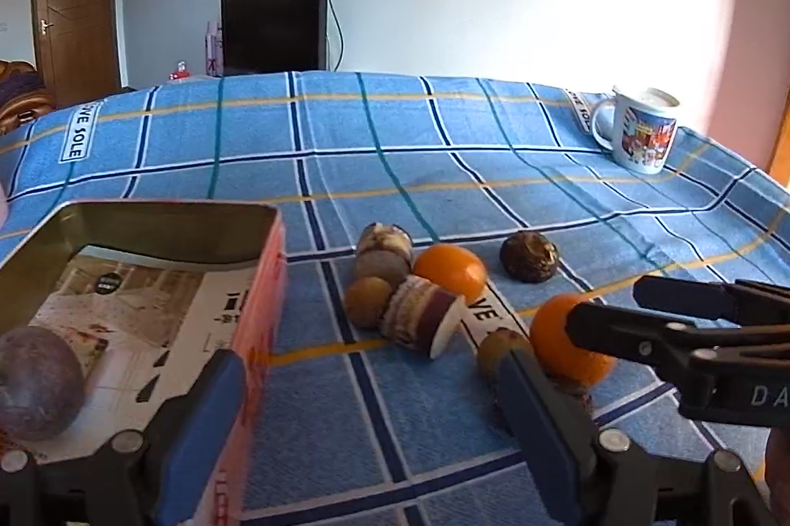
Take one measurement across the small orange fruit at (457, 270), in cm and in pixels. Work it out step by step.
True size ~ 3.8 cm
Edge pixels: (423, 251), (484, 286)
Size in pixels = sqrt((484 - 423)**2 + (286 - 251)**2) = 70 px
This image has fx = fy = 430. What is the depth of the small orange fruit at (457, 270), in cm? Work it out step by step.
Depth = focal length * true size / size in pixels = 430 * 3.8 / 70 = 23.3 cm
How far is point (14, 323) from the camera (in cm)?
17.2
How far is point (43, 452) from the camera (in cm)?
12.6
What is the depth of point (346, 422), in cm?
16.4
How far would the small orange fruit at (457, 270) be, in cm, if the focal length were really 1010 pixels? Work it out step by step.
Depth = focal length * true size / size in pixels = 1010 * 3.8 / 70 = 54.8 cm
